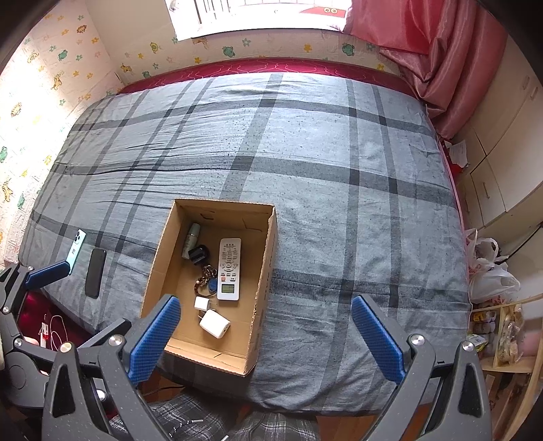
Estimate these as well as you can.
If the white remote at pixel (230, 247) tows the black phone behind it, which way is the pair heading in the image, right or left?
right
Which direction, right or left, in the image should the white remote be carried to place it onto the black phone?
left
